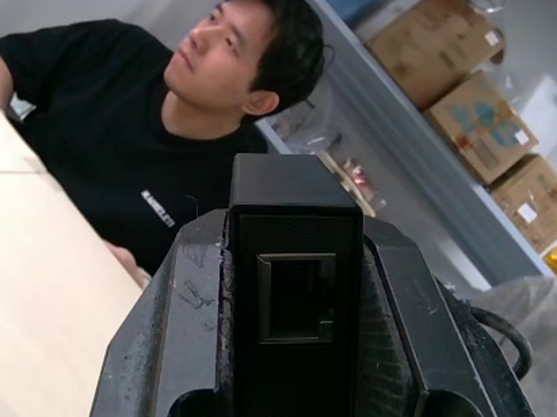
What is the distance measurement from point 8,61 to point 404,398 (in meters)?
0.897

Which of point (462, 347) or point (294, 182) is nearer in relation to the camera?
point (462, 347)

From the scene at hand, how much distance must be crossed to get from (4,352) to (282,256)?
29.0 centimetres

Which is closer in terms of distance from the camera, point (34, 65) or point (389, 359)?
point (389, 359)

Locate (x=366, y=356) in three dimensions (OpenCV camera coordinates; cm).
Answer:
(1.2, 2.1, 7.7)

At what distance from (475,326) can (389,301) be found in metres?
0.011

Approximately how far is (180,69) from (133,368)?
0.794 meters

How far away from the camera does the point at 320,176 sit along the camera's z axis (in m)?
0.097

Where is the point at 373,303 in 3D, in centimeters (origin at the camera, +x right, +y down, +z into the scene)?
(1.3, 1.3, 7.3)

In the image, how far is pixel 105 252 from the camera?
0.724 metres

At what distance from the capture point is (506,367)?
2.66 inches

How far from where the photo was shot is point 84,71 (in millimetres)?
857

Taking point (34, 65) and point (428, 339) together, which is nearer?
point (428, 339)

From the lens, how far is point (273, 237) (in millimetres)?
79

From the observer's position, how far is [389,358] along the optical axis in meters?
0.067

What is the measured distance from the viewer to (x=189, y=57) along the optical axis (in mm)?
804

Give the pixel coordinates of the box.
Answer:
[481,123]

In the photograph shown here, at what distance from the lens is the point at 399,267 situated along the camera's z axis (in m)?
0.076
